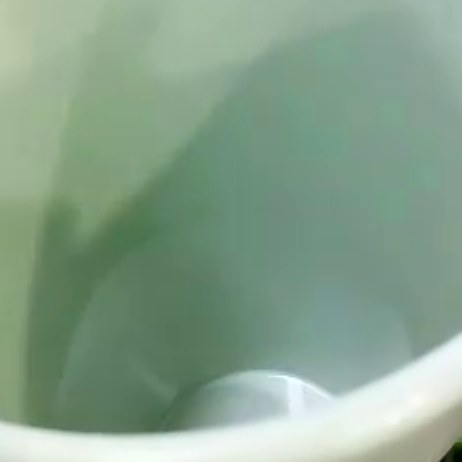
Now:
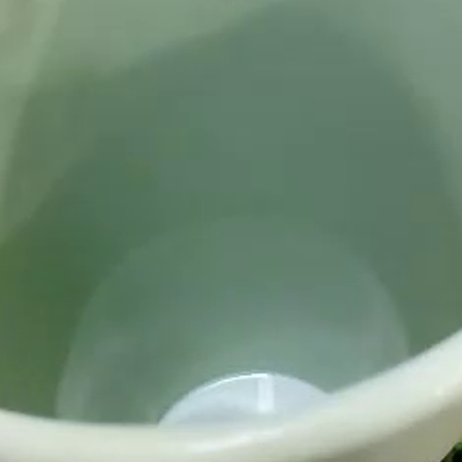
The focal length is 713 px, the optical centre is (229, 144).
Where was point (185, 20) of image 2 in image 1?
out of view
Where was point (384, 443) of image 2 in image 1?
on the gripper
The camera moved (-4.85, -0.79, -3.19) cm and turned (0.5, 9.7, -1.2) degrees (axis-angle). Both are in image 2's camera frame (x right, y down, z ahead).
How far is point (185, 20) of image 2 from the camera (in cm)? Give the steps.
Same point in image 1: out of view, so can't triangulate
Depth by eye: about 12.2 cm
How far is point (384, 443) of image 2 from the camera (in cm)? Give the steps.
Same point in image 1: it moves with the camera, so can't triangulate
Depth by eye: about 4.9 cm
